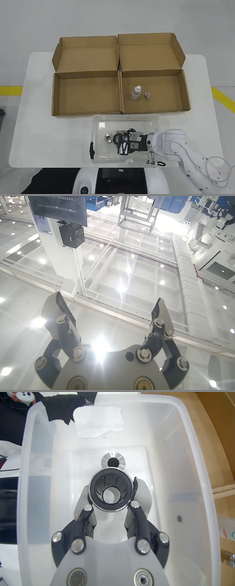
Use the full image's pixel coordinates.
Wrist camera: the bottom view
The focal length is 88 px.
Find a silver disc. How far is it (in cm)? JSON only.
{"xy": [113, 462], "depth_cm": 13.6}
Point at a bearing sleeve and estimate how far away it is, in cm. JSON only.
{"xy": [128, 487], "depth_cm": 10.4}
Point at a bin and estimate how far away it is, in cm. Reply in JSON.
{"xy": [193, 465], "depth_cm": 9.4}
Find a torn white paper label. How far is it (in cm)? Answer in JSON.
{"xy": [99, 421], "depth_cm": 12.8}
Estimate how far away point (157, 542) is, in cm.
6.4
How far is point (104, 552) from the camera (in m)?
0.054
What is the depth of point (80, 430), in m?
0.140
